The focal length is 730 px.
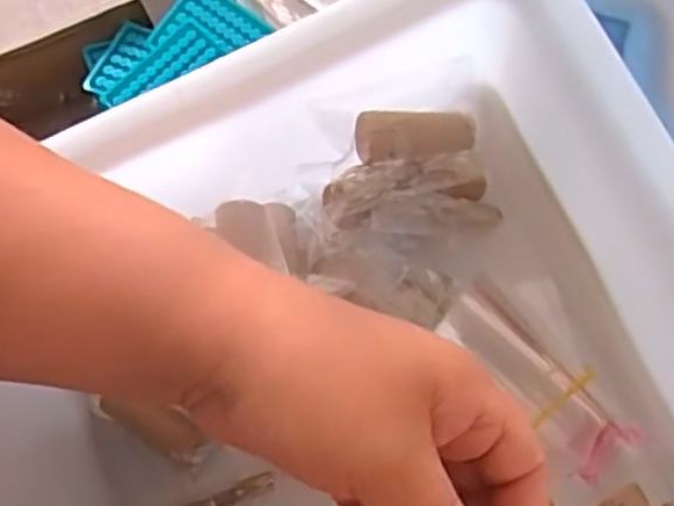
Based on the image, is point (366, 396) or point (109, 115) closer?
point (366, 396)

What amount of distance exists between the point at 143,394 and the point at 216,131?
0.112 m

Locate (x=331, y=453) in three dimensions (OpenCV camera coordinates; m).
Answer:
(-0.002, 0.055, 0.199)

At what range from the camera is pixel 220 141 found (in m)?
0.292

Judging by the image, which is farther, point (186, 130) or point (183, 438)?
point (183, 438)

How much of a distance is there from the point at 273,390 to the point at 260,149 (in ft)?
0.454

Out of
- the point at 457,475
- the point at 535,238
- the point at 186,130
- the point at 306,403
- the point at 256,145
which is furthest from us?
the point at 535,238

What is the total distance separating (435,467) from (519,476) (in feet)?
0.145

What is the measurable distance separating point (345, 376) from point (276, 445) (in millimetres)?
30

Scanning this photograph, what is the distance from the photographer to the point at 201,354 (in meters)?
0.199

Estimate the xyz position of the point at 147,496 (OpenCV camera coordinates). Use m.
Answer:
(-0.092, 0.118, 0.350)

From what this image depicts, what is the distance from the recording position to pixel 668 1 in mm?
339

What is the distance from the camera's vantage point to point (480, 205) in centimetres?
34.7

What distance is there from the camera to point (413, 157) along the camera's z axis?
1.046 ft

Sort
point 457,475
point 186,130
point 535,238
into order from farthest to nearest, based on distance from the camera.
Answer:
point 535,238 > point 186,130 > point 457,475

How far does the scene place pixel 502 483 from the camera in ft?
0.786

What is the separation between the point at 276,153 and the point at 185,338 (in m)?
0.137

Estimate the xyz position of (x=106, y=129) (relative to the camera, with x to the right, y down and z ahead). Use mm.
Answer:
(-85, -46, 266)

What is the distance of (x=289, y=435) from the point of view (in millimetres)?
201

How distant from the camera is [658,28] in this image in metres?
0.336

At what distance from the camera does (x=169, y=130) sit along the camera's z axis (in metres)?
0.274

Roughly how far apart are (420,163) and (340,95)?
0.051 meters

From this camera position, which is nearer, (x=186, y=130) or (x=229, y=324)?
(x=229, y=324)
